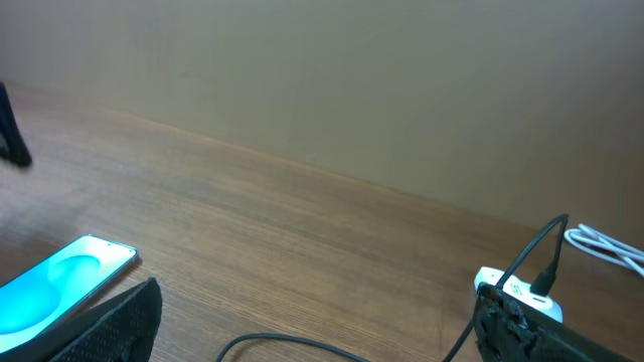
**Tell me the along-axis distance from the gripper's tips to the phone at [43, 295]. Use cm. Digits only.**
13.5

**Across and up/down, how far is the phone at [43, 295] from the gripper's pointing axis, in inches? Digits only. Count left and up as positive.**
+9.2, -5.2

